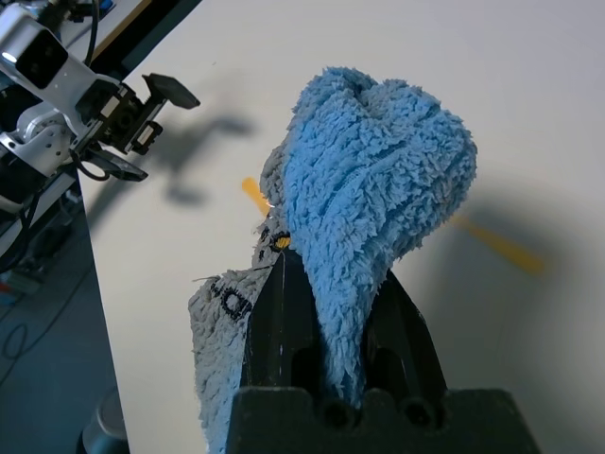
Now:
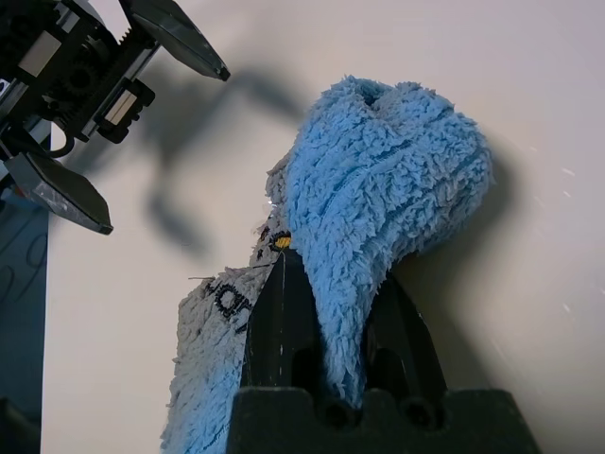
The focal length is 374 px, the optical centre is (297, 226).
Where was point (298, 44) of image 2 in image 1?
[246, 102]
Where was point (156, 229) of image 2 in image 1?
[173, 204]
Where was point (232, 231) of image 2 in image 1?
[217, 190]
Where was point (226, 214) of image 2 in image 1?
[213, 184]
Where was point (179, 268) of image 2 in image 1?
[189, 216]
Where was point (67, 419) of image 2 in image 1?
[126, 308]
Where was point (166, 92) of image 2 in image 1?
[171, 138]
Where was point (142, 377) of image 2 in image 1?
[172, 269]
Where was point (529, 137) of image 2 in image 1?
hidden
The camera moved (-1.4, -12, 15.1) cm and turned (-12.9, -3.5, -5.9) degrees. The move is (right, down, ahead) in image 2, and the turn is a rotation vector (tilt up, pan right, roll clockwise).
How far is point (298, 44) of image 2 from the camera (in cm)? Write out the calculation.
In image 1: (246, 102)
Lens distortion: small
With the camera's turn undone = (246, 102) rotated by (12.9, 3.5, 5.9) degrees = (284, -4)
Parallax in y = -4 - 44 = -48 px
Pixels from centre = -4 - 226 = -230 px
Depth = (focal length * move down - pixels from centre * move ahead) / parallax = (374 * (-12) - (-230) * 15.1) / (-48) = (-4488 - (-3473)) / (-48) = -1015 / (-48) = 21.1 cm
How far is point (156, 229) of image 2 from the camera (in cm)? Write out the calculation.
In image 1: (173, 204)
Lens distortion: small
With the camera's turn undone = (173, 204) rotated by (12.9, 3.5, 5.9) degrees = (201, 106)
Parallax in y = 106 - 229 = -123 px
Pixels from centre = 106 - 226 = -120 px
Depth = (focal length * move down - pixels from centre * move ahead) / parallax = (374 * (-12) - (-120) * 15.1) / (-123) = (-4488 - (-1812)) / (-123) = -2676 / (-123) = 21.8 cm
